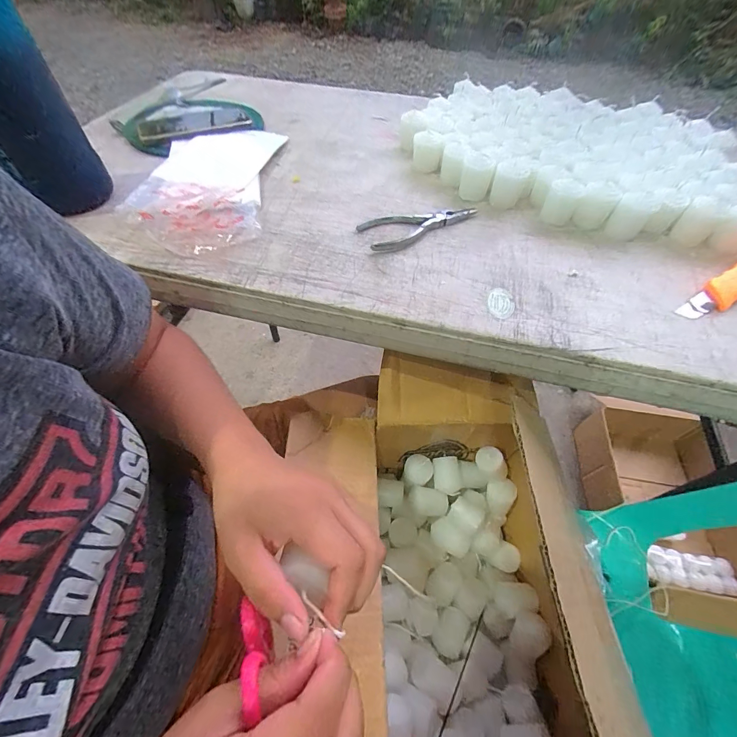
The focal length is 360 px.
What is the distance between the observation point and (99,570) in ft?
0.698

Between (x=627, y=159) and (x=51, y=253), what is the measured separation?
0.610 metres

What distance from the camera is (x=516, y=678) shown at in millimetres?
406

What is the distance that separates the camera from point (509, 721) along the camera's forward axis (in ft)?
1.251

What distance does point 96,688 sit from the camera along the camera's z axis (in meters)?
0.212

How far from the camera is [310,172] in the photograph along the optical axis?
48.8 centimetres

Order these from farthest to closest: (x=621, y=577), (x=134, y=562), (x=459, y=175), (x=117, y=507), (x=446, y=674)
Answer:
(x=621, y=577) > (x=459, y=175) > (x=446, y=674) > (x=134, y=562) > (x=117, y=507)

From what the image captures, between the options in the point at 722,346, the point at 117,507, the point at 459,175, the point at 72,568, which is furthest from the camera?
the point at 459,175

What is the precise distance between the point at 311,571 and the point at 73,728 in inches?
6.09

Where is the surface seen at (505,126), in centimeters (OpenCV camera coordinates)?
(19.5, -34.4, 51.0)

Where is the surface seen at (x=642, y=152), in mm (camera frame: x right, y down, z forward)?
(364, -287, 476)

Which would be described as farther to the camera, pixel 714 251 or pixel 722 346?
pixel 714 251

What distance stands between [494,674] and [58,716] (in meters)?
0.418

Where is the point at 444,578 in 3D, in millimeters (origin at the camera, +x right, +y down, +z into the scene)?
(97, 270, 461)

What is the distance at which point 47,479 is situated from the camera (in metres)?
0.186

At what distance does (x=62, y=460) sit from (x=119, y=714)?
19.5cm

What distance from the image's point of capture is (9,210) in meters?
0.177

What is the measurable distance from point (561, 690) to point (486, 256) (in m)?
0.468

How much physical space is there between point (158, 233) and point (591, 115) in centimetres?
64.3

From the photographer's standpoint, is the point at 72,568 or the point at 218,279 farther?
the point at 218,279

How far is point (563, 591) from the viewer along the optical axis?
0.275 m

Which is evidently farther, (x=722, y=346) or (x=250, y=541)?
(x=722, y=346)

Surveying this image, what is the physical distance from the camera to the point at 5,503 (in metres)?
0.169
